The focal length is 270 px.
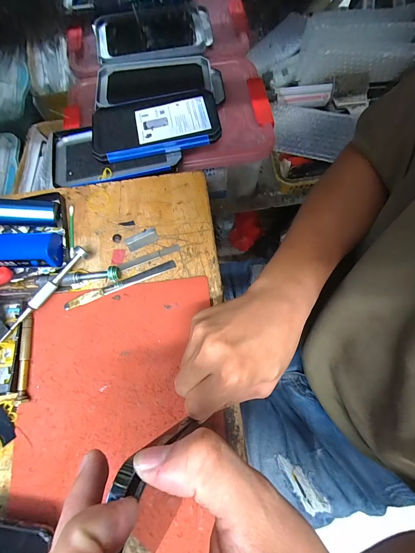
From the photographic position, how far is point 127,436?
261mm

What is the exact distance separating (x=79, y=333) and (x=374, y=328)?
0.319 metres

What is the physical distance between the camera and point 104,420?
266 millimetres

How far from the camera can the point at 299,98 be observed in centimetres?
49.5

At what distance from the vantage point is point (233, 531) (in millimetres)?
107

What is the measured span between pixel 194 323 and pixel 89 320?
130 mm

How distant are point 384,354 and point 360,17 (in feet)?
1.638

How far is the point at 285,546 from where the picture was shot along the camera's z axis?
0.107m

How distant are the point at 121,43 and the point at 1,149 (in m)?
0.281

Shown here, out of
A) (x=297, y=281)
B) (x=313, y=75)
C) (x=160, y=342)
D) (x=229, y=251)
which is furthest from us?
(x=229, y=251)

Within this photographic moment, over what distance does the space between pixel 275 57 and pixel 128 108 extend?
309 millimetres

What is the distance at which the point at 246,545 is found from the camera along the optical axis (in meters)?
0.104

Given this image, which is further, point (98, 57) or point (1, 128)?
point (1, 128)

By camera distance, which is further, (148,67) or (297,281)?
(148,67)

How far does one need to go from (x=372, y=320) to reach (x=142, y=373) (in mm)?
252

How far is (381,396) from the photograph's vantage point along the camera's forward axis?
29.4 cm

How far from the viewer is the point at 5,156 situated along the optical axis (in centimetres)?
48.6

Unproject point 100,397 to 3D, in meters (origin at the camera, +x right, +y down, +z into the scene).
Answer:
(-0.107, 0.121, 0.272)

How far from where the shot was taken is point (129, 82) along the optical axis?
420 mm

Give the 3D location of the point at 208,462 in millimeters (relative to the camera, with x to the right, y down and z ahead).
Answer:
(0, 77, 112)

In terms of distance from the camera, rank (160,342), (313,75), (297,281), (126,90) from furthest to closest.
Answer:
(313,75) → (126,90) → (160,342) → (297,281)

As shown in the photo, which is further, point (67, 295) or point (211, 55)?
point (211, 55)

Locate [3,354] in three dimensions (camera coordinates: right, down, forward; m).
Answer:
(-0.216, 0.083, 0.289)
